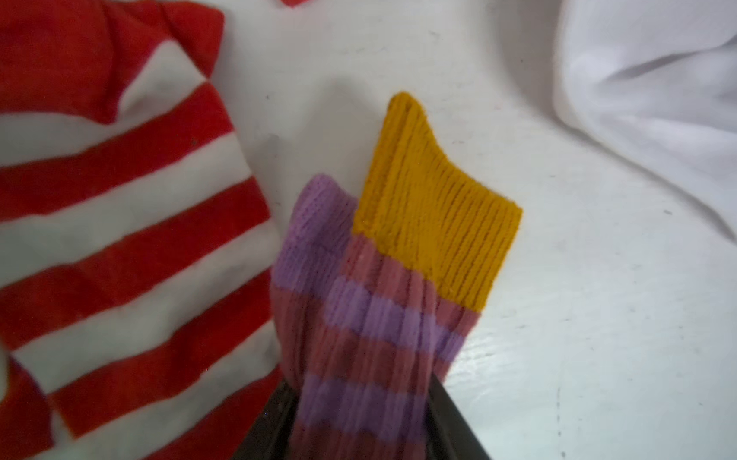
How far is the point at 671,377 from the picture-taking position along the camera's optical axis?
128 millimetres

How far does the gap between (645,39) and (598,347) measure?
0.350ft

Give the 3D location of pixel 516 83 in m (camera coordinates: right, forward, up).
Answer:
(0.058, 0.114, 0.054)

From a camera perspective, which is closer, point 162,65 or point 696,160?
point 162,65

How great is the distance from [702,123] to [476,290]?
3.83 inches

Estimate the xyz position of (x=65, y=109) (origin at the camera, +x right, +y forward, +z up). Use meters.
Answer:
(-0.077, 0.070, 0.029)

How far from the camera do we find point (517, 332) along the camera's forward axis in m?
0.12

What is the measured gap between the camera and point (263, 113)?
102 millimetres

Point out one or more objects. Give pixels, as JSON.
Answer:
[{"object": "maroon-purple ribbed sock", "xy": [381, 318]}]

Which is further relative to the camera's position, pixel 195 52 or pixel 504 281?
pixel 504 281

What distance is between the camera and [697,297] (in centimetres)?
12.8

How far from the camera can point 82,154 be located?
0.07 m

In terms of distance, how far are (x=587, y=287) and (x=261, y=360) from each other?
12.7 centimetres

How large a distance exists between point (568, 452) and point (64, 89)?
20.2 cm

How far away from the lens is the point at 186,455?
0.09 meters

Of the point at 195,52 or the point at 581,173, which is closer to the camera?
the point at 195,52

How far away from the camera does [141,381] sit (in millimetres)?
83

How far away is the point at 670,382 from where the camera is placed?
128 millimetres
